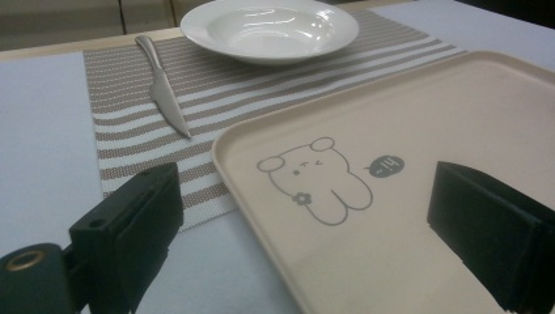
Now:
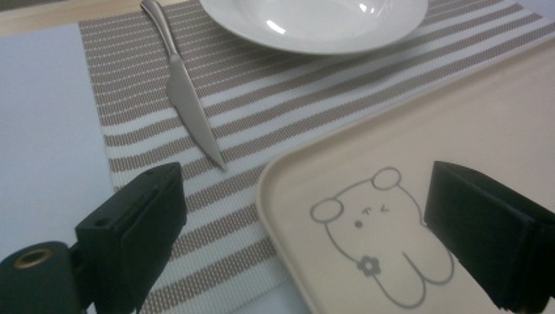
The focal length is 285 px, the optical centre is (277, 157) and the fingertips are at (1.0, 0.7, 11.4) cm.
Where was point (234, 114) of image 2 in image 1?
[204, 106]
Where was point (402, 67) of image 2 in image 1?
[343, 77]
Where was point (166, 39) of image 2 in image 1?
[152, 60]
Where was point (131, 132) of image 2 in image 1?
[117, 118]
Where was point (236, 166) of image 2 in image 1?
[200, 138]
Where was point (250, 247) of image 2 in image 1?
[205, 189]
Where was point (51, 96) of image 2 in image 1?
[53, 96]
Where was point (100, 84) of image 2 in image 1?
[95, 88]
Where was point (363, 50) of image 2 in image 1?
[312, 56]
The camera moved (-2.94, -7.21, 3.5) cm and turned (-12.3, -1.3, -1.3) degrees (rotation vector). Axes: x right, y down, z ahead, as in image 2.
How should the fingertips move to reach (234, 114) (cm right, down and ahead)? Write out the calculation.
In image 1: (204, 106)
Lens distortion: small
Without the rotation = (204, 106) rotated by (12.3, 1.3, 1.3) degrees = (208, 38)
Disparity in y = 38 - 114 = -76 px
Pixels from centre = 38 - 157 = -119 px
Depth = (focal length × move down - pixels from centre × move ahead) / disparity = (285 × (-7.21) - (-119) × 3.5) / (-76) = (-2054.85 - (-416.5)) / (-76) = -1638.35 / (-76) = 21.6 cm
Right of the camera = (x - centre x) × depth / focal length = (234 - 277) × 21.6 / 285 = -3.3 cm
Down from the camera = (y - centre y) × depth / focal length = (114 - 157) × 21.6 / 285 = -3.3 cm
Offset = (right, down, depth) - fingertips = (-3.3, -3.3, 21.6) - (1.0, 0.7, 11.4) = (-4.3, -4.0, 10.2) cm
If I closed now, would that point be between the fingertips? no
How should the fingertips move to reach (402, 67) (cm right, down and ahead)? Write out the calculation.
In image 1: (343, 77)
Lens distortion: small
Without the rotation = (343, 77) rotated by (12.3, 1.3, 1.3) degrees = (359, 7)
Disparity in y = 7 - 67 = -60 px
Pixels from centre = 7 - 157 = -150 px
Depth = (focal length × move down - pixels from centre × move ahead) / disparity = (285 × (-7.21) - (-150) × 3.5) / (-60) = (-2054.85 - (-525)) / (-60) = -1529.85 / (-60) = 25.5 cm
Right of the camera = (x - centre x) × depth / focal length = (402 - 277) × 25.5 / 285 = 11.2 cm
Down from the camera = (y - centre y) × depth / focal length = (67 - 157) × 25.5 / 285 = -8.1 cm
Offset = (right, down, depth) - fingertips = (11.2, -8.1, 25.5) - (1.0, 0.7, 11.4) = (10.2, -8.8, 14.1) cm
If I closed now, would that point be between the fingertips? no
